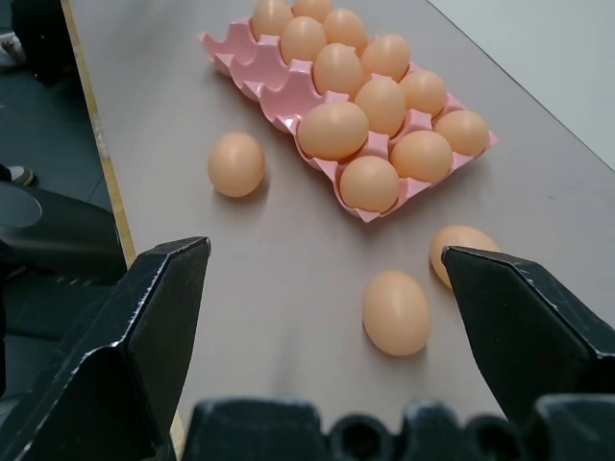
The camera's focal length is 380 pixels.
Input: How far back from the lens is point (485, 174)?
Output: 29.6cm
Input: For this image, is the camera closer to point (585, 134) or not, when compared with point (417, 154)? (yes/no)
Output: No
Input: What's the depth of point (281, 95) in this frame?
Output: 29.9cm
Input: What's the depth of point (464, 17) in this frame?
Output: 43.0cm
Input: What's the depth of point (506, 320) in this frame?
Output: 7.5cm
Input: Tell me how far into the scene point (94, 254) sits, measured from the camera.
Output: 45.4cm
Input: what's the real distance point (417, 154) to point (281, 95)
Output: 11.8cm
